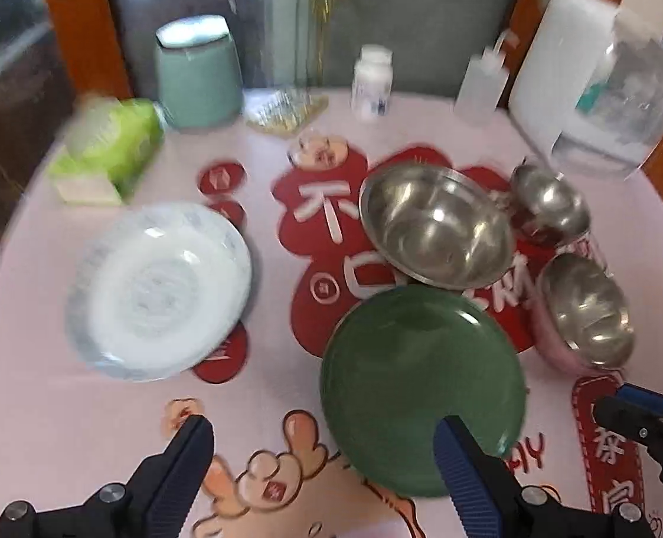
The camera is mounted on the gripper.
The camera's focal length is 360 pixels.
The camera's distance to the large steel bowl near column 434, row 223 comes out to 14.4 in.
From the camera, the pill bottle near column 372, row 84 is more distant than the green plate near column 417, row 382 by 5.8 in.
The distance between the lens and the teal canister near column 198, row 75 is 14.8 in.
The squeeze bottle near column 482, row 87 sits 18.0 in from the camera.
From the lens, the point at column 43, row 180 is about 15.3 in away.
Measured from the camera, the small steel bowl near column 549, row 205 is 14.9 in away.
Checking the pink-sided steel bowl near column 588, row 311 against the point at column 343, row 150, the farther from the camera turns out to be the point at column 343, row 150.
